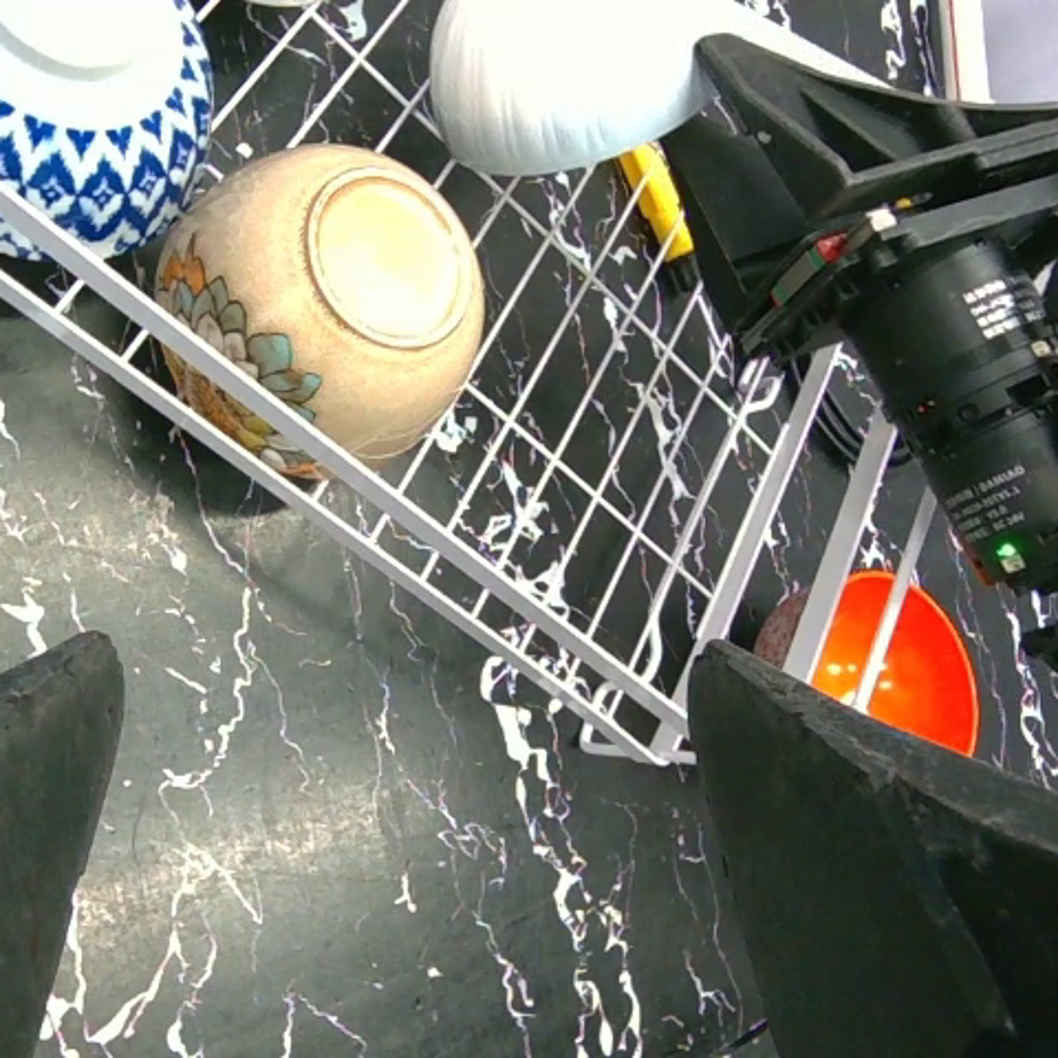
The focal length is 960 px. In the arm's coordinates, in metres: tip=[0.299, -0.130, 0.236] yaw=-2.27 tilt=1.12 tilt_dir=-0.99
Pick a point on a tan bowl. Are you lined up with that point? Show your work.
Tan bowl: pixel (320, 281)
Spot straight below the gripper: (89, 675)
Error right in the image ~ 0.037 m
Error up in the image ~ 0.115 m
Image right, in the arm's axes = (cos(yaw), sin(yaw)) = (cos(-2.27), sin(-2.27)) = (-0.644, -0.765)
Image up, in the arm's axes = (-sin(yaw), cos(yaw)) = (0.765, -0.644)
Move = error right * image right + error up * image up = 0.037 * (-0.644, -0.765) + 0.115 * (0.765, -0.644) = (0.064, -0.102) m
Target = tip + move = (0.299, -0.130) + (0.064, -0.102) = (0.363, -0.232) m
Length of the move = sqrt(0.064**2 + (-0.102)**2) = 0.120 m
Lined up (within 0.02 m)? 0.120 >= 0.02, so no
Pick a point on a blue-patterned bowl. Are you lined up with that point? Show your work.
Blue-patterned bowl: pixel (60, 82)
Spot straight below the gripper: (89, 675)
Error right in the image ~ -0.039 m
Error up in the image ~ 0.159 m
Image right, in the arm's axes = (cos(yaw), sin(yaw)) = (cos(-2.27), sin(-2.27)) = (-0.644, -0.765)
Image up, in the arm's axes = (-sin(yaw), cos(yaw)) = (0.765, -0.644)
Move = error right * image right + error up * image up = -0.039 * (-0.644, -0.765) + 0.159 * (0.765, -0.644) = (0.147, -0.073) m
Target = tip + move = (0.299, -0.130) + (0.147, -0.073) = (0.446, -0.203) m
Length of the move = sqrt(0.147**2 + (-0.073)**2) = 0.164 m
Lined up (within 0.02 m)? 0.164 >= 0.02, so no
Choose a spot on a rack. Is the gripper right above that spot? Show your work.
Rack: pixel (567, 519)
Spot straight below the gripper: (89, 675)
Error right in the image ~ 0.215 m
Error up in the image ~ 0.077 m
Image right, in the arm's axes = (cos(yaw), sin(yaw)) = (cos(-2.27), sin(-2.27)) = (-0.644, -0.765)
Image up, in the arm's axes = (-sin(yaw), cos(yaw)) = (0.765, -0.644)
Move = error right * image right + error up * image up = 0.215 * (-0.644, -0.765) + 0.077 * (0.765, -0.644) = (-0.080, -0.214) m
Target = tip + move = (0.299, -0.130) + (-0.080, -0.214) = (0.219, -0.344) m
Length of the move = sqrt((-0.080)**2 + (-0.214)**2) = 0.228 m
Lined up (within 0.02 m)? 0.228 >= 0.02, so no
